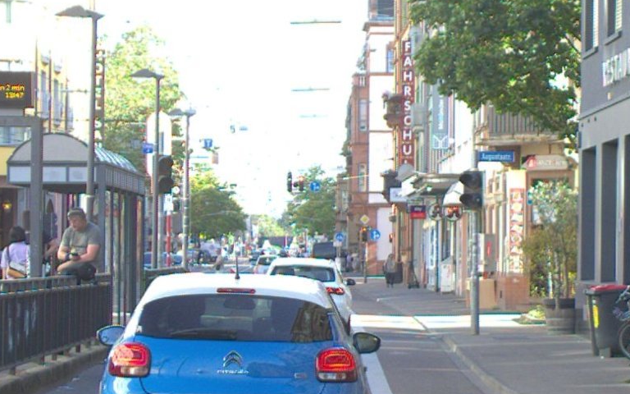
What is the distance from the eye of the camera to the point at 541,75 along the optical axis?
199 feet

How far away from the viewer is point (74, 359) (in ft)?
101

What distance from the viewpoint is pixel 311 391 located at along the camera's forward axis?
55.5 feet

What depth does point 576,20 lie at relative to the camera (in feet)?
198

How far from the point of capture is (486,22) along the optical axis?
6033 cm

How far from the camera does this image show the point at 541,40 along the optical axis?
60.4 metres

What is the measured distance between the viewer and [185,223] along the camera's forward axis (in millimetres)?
53502
